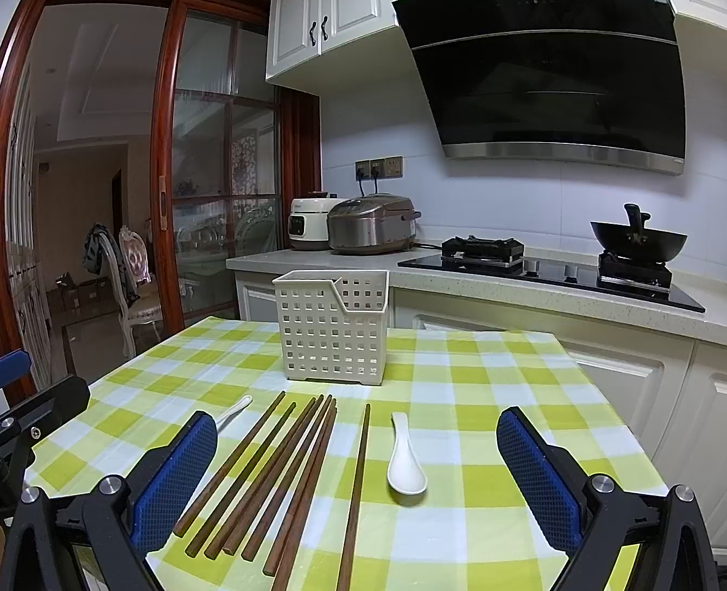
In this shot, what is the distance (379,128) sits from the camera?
1422mm

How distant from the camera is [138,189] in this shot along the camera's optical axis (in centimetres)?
398.2

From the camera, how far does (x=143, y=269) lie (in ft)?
9.442

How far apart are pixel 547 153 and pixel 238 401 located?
1.149 m

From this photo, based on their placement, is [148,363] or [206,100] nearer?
[148,363]

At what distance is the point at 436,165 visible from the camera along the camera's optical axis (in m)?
1.304

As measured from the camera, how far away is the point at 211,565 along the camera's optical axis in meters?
0.169

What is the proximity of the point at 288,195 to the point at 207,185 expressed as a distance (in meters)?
0.446

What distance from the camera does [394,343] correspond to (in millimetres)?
611

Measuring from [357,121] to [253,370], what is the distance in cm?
138.8

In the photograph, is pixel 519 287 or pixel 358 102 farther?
pixel 358 102

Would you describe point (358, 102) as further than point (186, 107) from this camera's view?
Yes

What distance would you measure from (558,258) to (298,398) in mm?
1055

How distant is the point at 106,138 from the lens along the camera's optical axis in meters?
3.340

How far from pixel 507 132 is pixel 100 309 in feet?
17.372

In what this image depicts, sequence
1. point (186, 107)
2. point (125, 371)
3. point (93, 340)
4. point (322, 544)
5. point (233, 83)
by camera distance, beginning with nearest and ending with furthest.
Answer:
point (322, 544)
point (125, 371)
point (186, 107)
point (233, 83)
point (93, 340)

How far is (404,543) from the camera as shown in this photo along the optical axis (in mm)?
203

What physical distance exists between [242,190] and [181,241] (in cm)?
41.2

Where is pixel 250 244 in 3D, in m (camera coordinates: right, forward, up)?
(-0.558, 1.593, 0.261)

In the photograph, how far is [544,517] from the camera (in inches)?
2.59

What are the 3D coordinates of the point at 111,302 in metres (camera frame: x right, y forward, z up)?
(-3.804, 4.036, -0.035)

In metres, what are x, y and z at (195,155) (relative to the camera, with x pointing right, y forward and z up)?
(-0.732, 1.253, 0.628)

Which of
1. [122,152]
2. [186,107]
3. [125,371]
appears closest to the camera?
[125,371]
